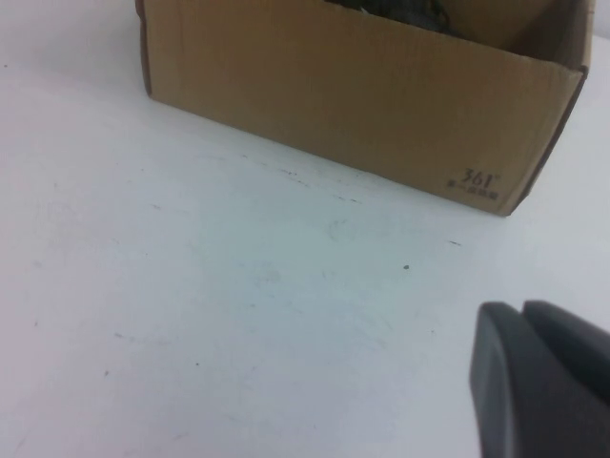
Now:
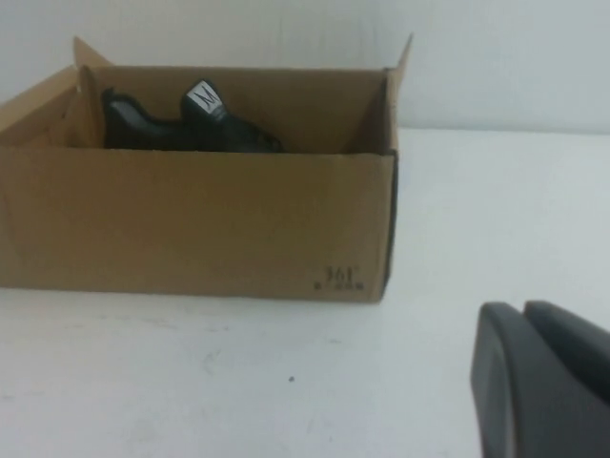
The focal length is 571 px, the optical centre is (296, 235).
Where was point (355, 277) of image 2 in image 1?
[492, 185]
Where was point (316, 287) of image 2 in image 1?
[449, 185]
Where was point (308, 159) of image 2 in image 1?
[490, 55]
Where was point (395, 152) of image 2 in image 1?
[585, 69]
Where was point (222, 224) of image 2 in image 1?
[377, 100]
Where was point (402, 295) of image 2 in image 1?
[533, 215]
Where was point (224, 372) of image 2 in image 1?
[345, 242]
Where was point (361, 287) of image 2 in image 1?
[494, 197]
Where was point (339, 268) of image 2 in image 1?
[479, 173]
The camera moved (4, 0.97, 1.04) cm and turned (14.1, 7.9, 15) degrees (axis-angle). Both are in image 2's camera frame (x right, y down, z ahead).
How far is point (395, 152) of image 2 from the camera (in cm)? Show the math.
Same point in image 1: (585, 69)
Lens distortion: small
Without the rotation = (585, 69) rotated by (-14.1, -7.9, -15) degrees = (452, 165)
Shift in x = 452 - 395 = 57 px
Pixels from centre = 452 - 296 = 156 px
Depth = (focal length * move right - pixels from centre * move ahead) / shift = (571 * 4 - 156 * 1.04) / 57 = (2284 - 162.24) / 57 = 2121.76 / 57 = 37.2 cm
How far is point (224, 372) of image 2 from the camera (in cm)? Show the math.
Same point in image 1: (345, 242)
Lens distortion: small
Without the rotation = (345, 242) rotated by (-14.1, -7.9, -15) degrees = (286, 381)
Shift in x = 286 - 224 = 62 px
Pixels from centre = 286 - 296 = -10 px
Depth = (focal length * move right - pixels from centre * move ahead) / shift = (571 * 4 - (-10) * 1.04) / 62 = (2284 - (-10.4)) / 62 = 2294.4 / 62 = 37.0 cm
